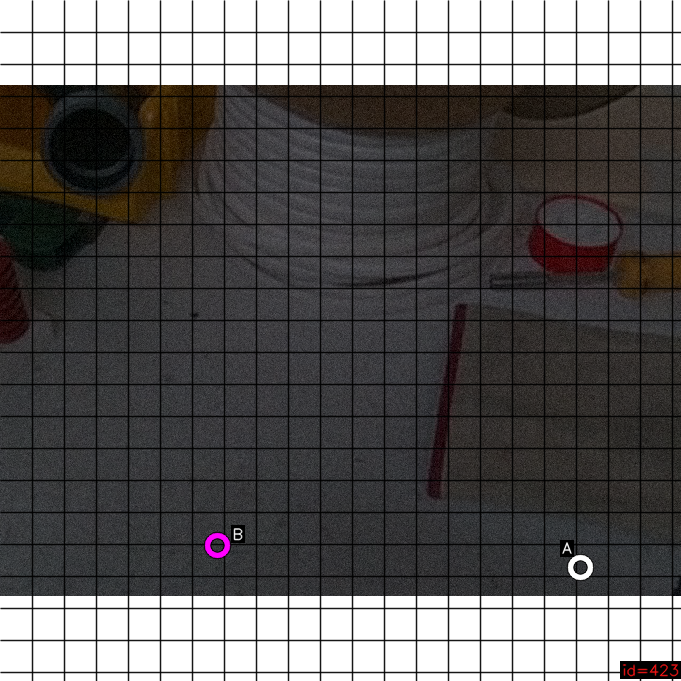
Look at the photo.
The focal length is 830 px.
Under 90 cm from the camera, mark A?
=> Yes.
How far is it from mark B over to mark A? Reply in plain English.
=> roughly 16 cm
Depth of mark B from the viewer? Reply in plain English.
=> Around 36 cm.
